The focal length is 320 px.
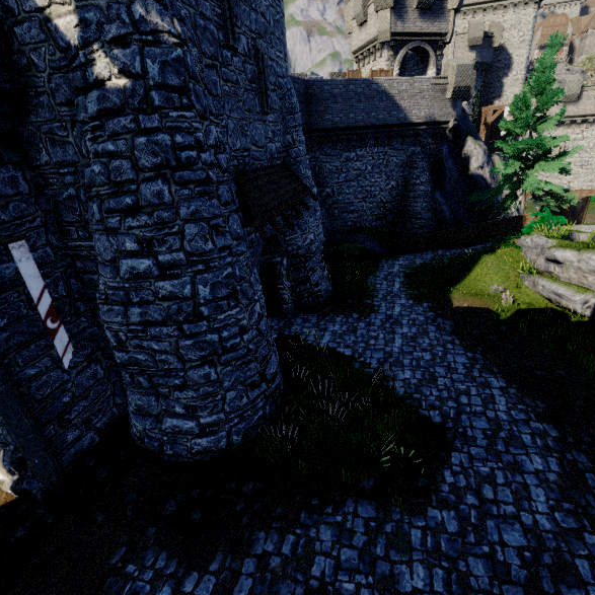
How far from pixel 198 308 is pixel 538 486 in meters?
8.33

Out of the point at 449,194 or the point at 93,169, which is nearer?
the point at 93,169

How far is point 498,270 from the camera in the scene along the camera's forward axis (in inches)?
621

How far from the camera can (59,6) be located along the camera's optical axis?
5.73m

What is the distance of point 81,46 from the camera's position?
5833 mm

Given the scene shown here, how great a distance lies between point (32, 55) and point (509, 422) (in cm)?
1338

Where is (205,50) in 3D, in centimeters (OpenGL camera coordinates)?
(-216, 582, -765)

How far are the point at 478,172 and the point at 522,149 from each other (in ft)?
14.8

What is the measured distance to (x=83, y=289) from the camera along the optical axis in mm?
8572

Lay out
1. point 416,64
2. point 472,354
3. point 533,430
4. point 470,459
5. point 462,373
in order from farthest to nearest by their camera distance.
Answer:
point 416,64 → point 472,354 → point 462,373 → point 533,430 → point 470,459

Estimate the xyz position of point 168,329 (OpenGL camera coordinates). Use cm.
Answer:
(-282, -71, -724)

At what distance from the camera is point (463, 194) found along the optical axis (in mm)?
23365

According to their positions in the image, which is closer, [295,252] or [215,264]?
[215,264]

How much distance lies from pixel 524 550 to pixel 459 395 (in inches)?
157

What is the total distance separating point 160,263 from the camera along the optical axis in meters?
6.88

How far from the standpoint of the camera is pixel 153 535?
270 inches

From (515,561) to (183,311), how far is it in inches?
312

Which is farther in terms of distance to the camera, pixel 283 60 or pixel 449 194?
pixel 449 194

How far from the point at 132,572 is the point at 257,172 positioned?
10.1 metres

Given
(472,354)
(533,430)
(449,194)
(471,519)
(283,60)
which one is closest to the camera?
(471,519)

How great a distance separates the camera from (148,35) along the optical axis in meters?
5.71

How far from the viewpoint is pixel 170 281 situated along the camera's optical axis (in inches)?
272

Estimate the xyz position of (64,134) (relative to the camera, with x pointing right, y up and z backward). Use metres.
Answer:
(-4.77, 3.35, -6.78)
